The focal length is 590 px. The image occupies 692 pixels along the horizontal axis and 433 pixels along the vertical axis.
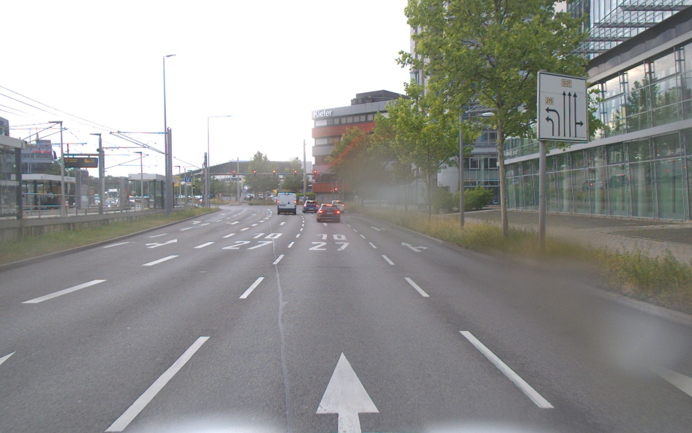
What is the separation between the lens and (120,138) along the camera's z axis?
163 feet

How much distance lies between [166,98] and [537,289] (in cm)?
3665

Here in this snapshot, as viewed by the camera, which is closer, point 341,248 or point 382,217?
point 341,248

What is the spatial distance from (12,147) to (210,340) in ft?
56.1

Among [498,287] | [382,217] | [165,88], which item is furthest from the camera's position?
[382,217]

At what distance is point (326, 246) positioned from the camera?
75.7ft

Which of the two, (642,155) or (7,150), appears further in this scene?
(642,155)

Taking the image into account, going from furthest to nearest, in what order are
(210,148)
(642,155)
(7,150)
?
1. (210,148)
2. (642,155)
3. (7,150)

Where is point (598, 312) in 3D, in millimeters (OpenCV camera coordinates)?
(3887, 1407, 9143)

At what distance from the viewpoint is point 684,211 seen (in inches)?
1050

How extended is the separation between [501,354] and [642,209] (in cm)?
2904

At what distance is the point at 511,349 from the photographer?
660 centimetres

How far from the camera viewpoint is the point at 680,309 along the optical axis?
336 inches

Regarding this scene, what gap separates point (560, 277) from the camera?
41.9ft

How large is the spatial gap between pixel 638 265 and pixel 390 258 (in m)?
8.84

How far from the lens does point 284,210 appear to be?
63.6 meters

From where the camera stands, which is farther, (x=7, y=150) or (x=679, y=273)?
(x=7, y=150)

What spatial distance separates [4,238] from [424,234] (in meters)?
18.7

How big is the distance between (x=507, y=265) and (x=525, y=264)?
3.27ft

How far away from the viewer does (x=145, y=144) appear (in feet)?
166

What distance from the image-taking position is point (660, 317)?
28.1 feet

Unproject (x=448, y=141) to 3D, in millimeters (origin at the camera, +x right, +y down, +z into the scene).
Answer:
(6445, -4525, 37378)

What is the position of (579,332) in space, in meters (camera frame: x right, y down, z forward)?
(2.99, 1.41, 7.57)
